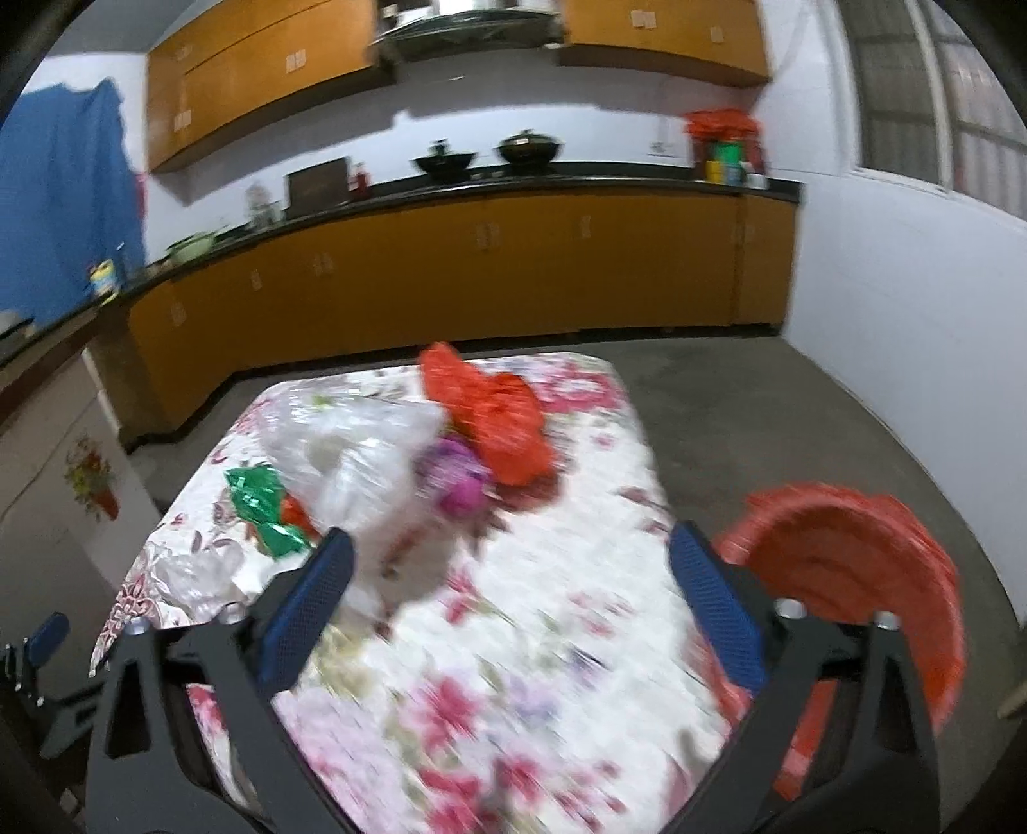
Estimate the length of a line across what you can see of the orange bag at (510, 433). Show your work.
Actual size ≈ 17.3 cm
Edge pixels: (440, 342), (550, 485)
Size in pixels = √((550 - 440)² + (485 - 342)²) = 180 px
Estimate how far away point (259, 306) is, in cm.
164.5
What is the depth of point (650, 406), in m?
1.35
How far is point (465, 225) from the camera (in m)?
1.51
